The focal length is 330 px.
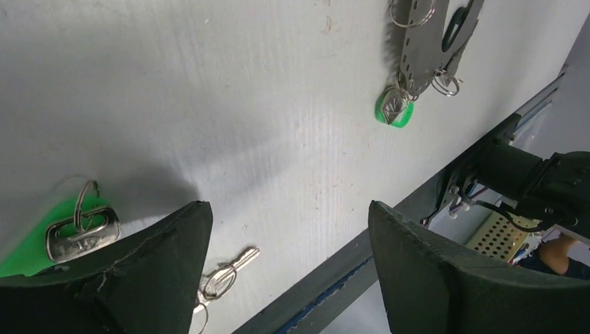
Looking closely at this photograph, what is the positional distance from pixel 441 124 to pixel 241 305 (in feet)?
0.80

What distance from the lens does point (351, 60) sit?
0.18 metres

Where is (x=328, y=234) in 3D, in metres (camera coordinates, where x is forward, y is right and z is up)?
(0.261, 0.026, -0.053)

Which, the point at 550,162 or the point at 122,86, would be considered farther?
the point at 550,162

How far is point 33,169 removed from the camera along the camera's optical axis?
101mm

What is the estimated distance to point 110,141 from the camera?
11.3 cm

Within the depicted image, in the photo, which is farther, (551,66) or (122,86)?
(551,66)

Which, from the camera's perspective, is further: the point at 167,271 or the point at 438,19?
the point at 438,19

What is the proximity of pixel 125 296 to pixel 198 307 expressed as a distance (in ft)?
0.40

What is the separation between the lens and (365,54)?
0.19 m

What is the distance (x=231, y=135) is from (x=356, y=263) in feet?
0.78

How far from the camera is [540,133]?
2.145 feet

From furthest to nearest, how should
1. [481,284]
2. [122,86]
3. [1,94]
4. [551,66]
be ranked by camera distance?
1. [551,66]
2. [122,86]
3. [1,94]
4. [481,284]

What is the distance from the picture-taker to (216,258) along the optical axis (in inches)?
7.09

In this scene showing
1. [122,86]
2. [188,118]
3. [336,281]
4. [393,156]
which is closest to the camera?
[122,86]

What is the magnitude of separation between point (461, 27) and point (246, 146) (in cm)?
18.2

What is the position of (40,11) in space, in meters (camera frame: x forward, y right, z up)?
(0.086, -0.068, 0.041)

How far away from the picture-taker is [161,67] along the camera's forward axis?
0.11 m

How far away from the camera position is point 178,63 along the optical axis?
4.64 inches

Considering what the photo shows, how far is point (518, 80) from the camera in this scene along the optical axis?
1.431ft

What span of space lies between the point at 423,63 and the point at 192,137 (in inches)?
6.33

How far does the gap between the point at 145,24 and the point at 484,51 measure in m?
0.32

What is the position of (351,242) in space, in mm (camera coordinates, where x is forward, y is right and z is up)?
(301, 51, -68)
